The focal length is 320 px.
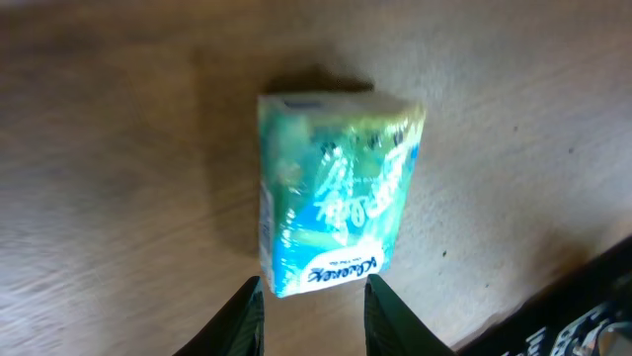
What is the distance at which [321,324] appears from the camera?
0.185 metres

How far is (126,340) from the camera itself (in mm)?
134

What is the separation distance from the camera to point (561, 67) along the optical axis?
0.165 m

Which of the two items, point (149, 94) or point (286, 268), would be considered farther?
point (286, 268)

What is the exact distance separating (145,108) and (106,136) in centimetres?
1.5

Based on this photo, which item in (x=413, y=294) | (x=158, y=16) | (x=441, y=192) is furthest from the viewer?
(x=413, y=294)

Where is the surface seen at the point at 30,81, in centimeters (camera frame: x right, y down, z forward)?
(-7.5, -2.5, 8.3)

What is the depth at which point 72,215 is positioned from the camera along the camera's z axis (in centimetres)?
10.2

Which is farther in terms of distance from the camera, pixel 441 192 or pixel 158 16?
pixel 441 192

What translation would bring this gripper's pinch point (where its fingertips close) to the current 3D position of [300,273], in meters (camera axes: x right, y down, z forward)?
(-0.005, 0.002, 0.024)

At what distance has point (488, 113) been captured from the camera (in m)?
0.158

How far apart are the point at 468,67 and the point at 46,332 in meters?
0.198

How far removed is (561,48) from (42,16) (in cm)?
20.7

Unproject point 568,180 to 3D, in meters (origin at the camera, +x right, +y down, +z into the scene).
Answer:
(0.177, 0.001, 0.223)

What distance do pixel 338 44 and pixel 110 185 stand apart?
0.089 m

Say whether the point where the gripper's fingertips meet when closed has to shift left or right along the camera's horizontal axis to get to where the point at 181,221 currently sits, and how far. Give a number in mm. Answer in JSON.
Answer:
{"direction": "left", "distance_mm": 49}

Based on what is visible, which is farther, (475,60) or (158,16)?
(475,60)

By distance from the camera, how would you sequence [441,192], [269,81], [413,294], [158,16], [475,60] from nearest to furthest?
[158,16] < [269,81] < [475,60] < [441,192] < [413,294]

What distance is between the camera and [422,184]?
0.163 metres

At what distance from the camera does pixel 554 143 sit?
19.5 centimetres

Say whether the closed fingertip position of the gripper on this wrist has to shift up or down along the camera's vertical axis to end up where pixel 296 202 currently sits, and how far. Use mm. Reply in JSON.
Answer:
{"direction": "up", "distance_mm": 26}

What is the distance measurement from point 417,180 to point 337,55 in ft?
0.254

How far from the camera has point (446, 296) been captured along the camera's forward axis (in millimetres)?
230

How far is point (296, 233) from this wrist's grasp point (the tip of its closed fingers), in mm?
21

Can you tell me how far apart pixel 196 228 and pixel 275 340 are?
0.089m

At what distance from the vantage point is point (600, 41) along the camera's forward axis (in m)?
0.167

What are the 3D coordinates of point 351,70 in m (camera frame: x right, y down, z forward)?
(0.013, -0.040, 0.118)
